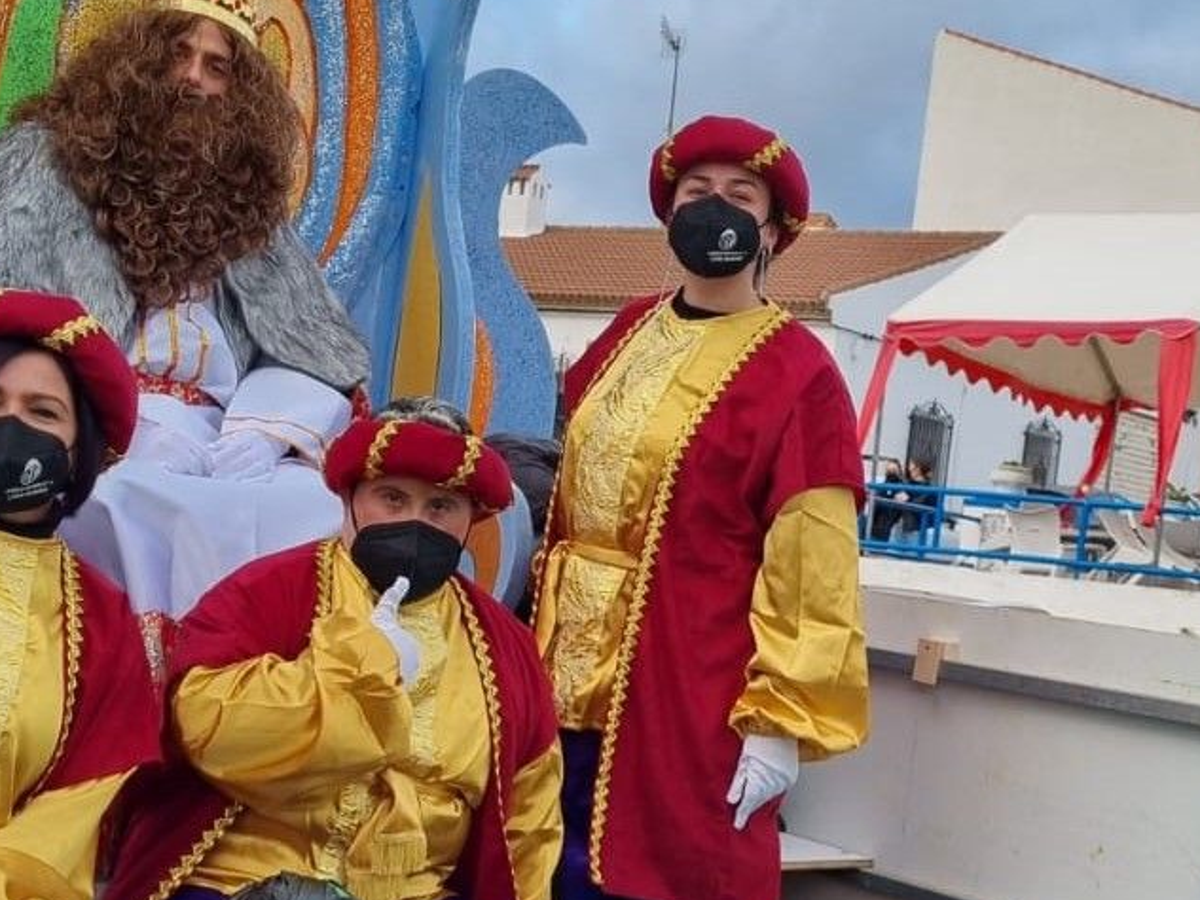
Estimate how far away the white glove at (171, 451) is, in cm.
309.8
